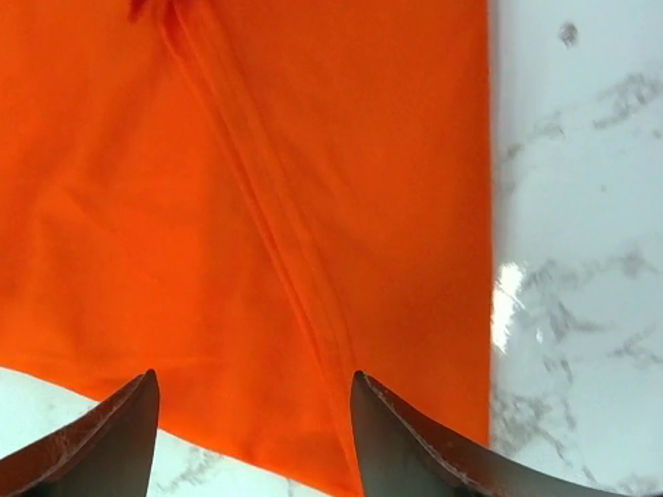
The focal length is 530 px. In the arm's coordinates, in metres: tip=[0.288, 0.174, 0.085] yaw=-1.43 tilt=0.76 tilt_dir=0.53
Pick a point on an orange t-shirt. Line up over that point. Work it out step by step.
Orange t-shirt: pixel (222, 189)
Spot straight below the gripper: (311, 339)
Gap right in the picture ≈ -0.037 m
Gap up in the picture ≈ 0.060 m
Picture right, in the arm's axes = (cos(yaw), sin(yaw)) = (cos(-1.43), sin(-1.43)) = (0.140, -0.990)
Picture up, in the arm's axes = (-sin(yaw), cos(yaw)) = (0.990, 0.140)
Move = gap right * picture right + gap up * picture up = -0.037 * (0.140, -0.990) + 0.060 * (0.990, 0.140) = (0.054, 0.045) m
Goal = tip + move = (0.288, 0.174) + (0.054, 0.045) = (0.342, 0.219) m
Length of the move = sqrt(0.054^2 + 0.045^2) = 0.070 m
Lined up before the move (within 0.02 m)? 0.070 >= 0.02, so no
